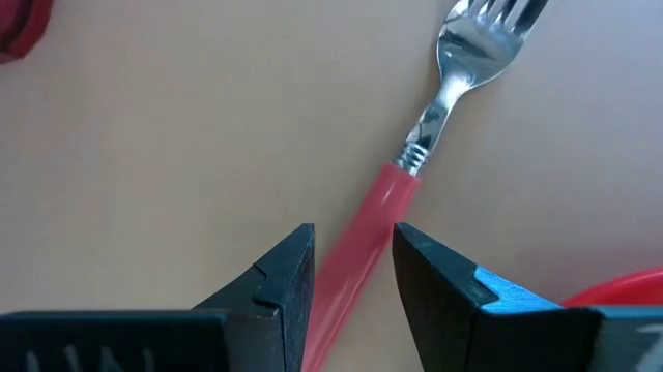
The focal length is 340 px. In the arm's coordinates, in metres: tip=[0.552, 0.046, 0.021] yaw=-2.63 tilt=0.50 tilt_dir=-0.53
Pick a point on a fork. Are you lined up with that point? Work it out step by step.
Fork: pixel (415, 164)
Going straight down, the gripper lands at: (366, 240)
Offset right in the picture ≈ 0.018 m
Offset up in the picture ≈ 0.026 m
Picture right, in the arm's axes = (cos(yaw), sin(yaw)) = (cos(-2.63), sin(-2.63)) = (-0.872, -0.490)
Picture up, in the arm's axes = (-sin(yaw), cos(yaw)) = (0.490, -0.872)
Move = offset right × picture right + offset up × picture up = 0.018 × (-0.872, -0.490) + 0.026 × (0.490, -0.872) = (-0.003, -0.031) m
Goal = tip + move = (0.552, 0.046) + (-0.003, -0.031) = (0.549, 0.015) m
Length of the move = √((-0.003)² + (-0.031)²) = 0.031 m
Lined up (within 0.02 m)? 0.031 ≥ 0.02, so no
